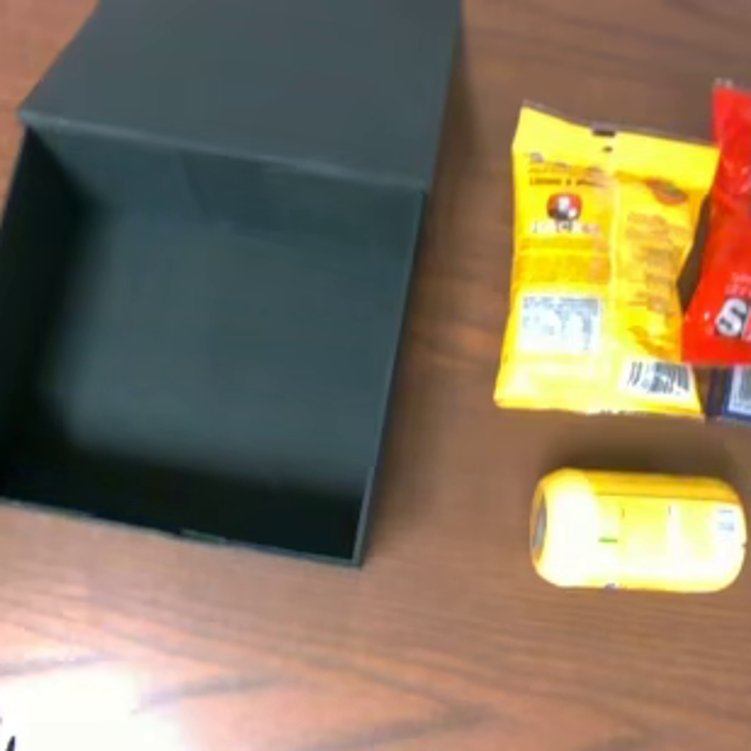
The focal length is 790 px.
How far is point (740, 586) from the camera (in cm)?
41.8
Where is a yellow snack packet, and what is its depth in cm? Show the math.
Location: (608, 183)
Opposite edges: (515, 257), (682, 268)
Size in the image = √((682 − 515)² + (268 − 257)²) = 167 px
Physical size ≈ 9.0 cm
Distance = focal length × physical size ÷ size in the image = 790 × 9.0 ÷ 167 = 42.6 cm
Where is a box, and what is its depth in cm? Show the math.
Location: (171, 392)
Opposite edges: (6, 210), (408, 284)
Size in the image = √((408 − 6)² + (284 − 210)²) = 409 px
Physical size ≈ 20.8 cm
Distance = focal length × physical size ÷ size in the image = 790 × 20.8 ÷ 409 = 40.2 cm
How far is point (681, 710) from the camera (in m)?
0.407
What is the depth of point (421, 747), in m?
0.403
